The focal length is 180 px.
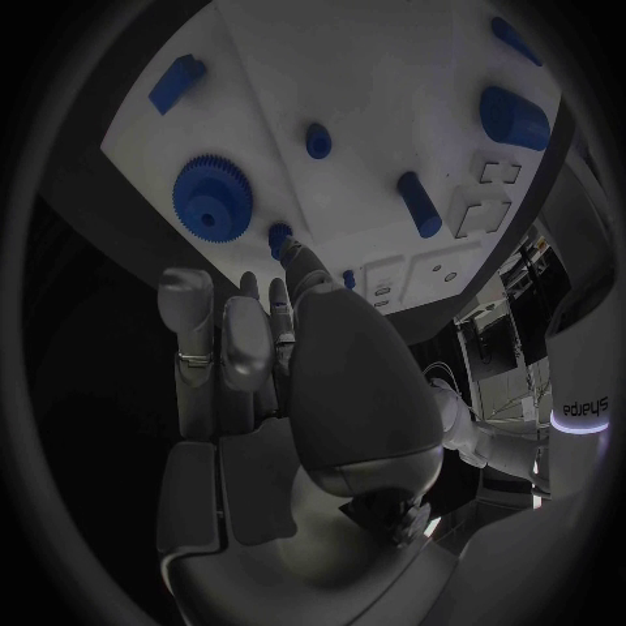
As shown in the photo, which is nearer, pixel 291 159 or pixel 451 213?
pixel 291 159

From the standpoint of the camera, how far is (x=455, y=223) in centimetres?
12.9

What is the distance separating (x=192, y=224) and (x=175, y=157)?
0.043m

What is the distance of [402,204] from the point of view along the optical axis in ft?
0.390

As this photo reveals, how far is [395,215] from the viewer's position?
5.04 inches

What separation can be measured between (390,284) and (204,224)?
0.750 ft

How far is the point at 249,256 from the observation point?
0.565 ft

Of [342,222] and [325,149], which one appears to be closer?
[325,149]

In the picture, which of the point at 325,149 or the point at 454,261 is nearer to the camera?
the point at 325,149

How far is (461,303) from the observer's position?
1.146 feet

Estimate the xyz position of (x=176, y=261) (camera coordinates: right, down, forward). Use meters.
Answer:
(-0.153, -0.047, 0.164)

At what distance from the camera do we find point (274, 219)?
141mm

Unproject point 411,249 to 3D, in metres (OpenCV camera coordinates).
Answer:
(0.123, -0.061, 0.185)

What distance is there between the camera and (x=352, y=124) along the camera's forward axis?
75 millimetres

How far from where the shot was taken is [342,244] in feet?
0.570

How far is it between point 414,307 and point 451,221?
20.7 centimetres

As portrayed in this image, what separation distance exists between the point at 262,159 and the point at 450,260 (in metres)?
0.245

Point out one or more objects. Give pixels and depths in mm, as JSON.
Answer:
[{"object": "blue gear", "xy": [213, 196], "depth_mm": 95}]
